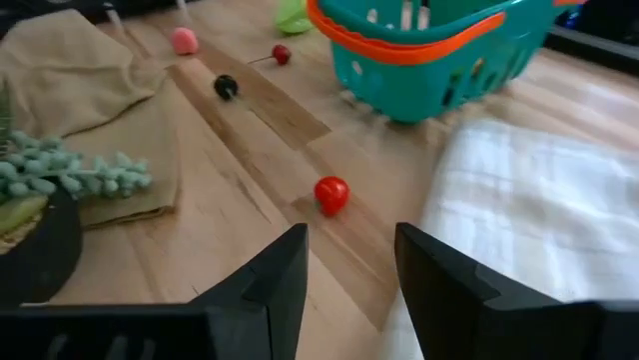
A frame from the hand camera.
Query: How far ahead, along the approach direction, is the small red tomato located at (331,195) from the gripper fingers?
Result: It's 4.2 in.
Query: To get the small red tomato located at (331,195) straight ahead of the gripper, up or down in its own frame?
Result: Shift down.
